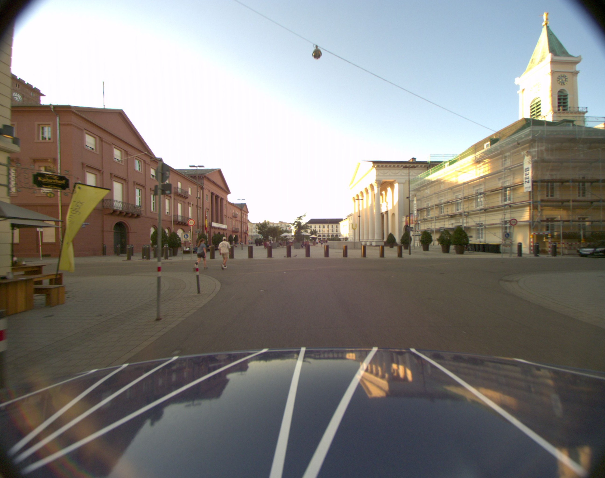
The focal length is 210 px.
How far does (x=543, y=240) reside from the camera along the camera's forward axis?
21888 mm

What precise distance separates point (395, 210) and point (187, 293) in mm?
50978

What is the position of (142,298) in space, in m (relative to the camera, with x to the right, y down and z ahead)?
(-4.85, 1.73, 6.39)

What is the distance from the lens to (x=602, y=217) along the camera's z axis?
72.6 feet

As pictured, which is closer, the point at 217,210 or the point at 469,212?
the point at 469,212

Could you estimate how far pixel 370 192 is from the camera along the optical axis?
52819mm

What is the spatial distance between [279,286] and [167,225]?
36.0 metres

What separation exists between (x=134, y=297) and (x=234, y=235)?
70.9 meters

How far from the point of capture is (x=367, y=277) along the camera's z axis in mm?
9588

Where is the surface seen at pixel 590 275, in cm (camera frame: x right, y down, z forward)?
(1327, 157, 983)

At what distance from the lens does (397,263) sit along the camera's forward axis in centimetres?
1455

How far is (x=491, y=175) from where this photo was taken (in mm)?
25042

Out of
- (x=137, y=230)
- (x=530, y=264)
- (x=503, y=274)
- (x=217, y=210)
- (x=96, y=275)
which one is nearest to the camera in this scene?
(x=503, y=274)

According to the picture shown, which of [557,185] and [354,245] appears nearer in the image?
[557,185]

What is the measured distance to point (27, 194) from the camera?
5.78 meters

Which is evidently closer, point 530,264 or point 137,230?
point 530,264

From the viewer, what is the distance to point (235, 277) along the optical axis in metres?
9.75

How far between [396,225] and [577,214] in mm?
28585

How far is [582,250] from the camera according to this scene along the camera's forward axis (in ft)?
58.6

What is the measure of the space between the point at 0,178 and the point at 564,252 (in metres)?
38.1

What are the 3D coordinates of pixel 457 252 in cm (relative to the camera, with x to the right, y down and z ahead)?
(1657, 124, 2286)

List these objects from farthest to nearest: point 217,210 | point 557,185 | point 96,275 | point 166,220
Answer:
point 217,210 > point 166,220 > point 557,185 > point 96,275

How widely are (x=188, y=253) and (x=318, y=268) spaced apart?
2171 centimetres
